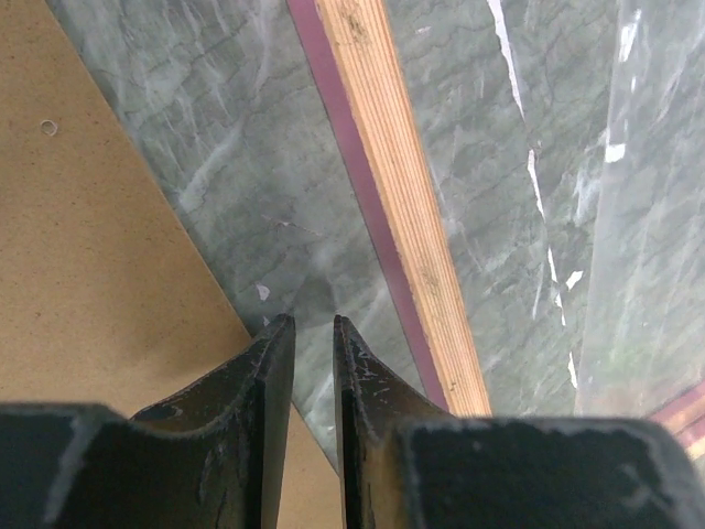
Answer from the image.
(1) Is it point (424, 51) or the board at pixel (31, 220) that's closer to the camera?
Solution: the board at pixel (31, 220)
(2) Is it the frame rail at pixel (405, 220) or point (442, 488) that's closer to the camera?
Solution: point (442, 488)
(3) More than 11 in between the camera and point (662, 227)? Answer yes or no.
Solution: no
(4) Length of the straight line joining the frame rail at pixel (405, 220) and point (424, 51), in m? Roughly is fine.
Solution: 0.05 m
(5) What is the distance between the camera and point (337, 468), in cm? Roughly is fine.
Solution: 18 cm
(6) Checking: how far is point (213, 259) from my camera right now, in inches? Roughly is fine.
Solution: 5 in
